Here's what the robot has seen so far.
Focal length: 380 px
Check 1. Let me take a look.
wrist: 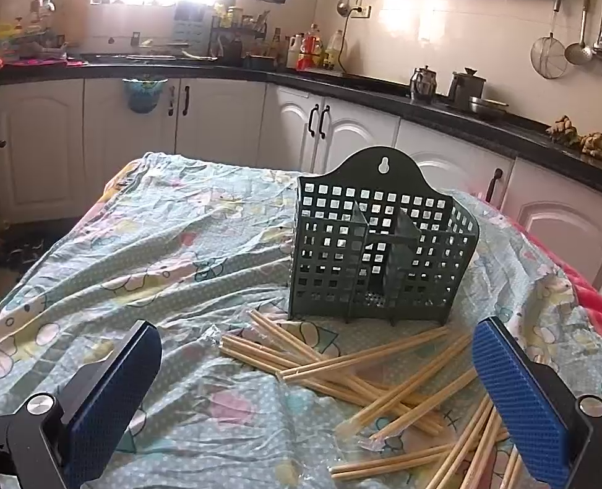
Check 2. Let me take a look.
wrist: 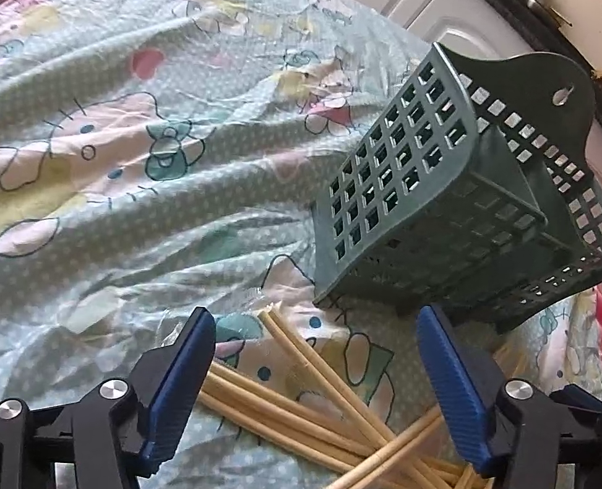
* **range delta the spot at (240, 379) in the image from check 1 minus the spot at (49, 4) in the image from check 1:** -807 millimeters
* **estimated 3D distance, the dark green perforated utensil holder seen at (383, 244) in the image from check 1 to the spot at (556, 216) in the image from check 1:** 605 millimeters
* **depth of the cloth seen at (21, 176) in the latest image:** 142 millimeters
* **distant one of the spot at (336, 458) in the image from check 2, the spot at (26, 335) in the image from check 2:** the spot at (336, 458) in the image from check 2
